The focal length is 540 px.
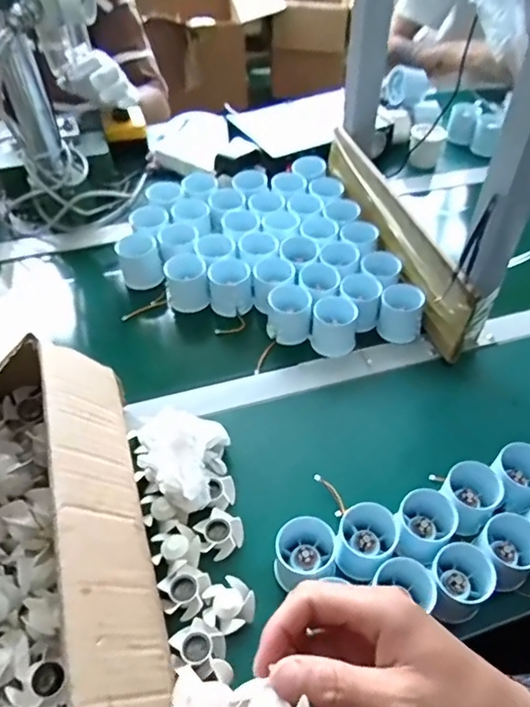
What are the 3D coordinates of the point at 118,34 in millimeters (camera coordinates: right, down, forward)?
(-294, -644, 1193)

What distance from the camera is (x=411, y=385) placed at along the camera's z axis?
2.108 feet

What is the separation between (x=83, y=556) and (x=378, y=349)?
1.373 ft

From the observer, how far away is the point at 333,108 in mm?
910

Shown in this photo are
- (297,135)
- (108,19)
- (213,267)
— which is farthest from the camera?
(108,19)

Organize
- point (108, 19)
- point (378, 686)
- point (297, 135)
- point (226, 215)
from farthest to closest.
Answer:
point (108, 19)
point (297, 135)
point (226, 215)
point (378, 686)

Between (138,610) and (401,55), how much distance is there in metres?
1.368

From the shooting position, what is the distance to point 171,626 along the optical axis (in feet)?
1.451

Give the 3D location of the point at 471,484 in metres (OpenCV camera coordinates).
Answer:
(0.204, 0.129, 0.506)

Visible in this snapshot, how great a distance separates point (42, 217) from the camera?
82.9 cm

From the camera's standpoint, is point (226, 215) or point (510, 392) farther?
point (226, 215)

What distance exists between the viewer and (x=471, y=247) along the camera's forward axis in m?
0.561

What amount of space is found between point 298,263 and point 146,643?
49.6 cm

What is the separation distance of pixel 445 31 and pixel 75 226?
1.079m

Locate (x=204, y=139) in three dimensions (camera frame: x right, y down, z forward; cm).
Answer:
(-10.8, -38.7, 104.3)

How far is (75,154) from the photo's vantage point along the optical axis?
2.805 ft

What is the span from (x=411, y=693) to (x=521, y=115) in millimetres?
470

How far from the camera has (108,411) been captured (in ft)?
1.709

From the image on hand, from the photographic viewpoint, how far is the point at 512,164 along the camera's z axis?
494 mm

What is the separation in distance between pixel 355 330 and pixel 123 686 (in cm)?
47.2

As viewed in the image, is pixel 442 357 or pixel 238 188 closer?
pixel 442 357

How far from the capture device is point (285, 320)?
0.666 metres

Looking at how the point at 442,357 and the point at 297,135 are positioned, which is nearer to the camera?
the point at 442,357
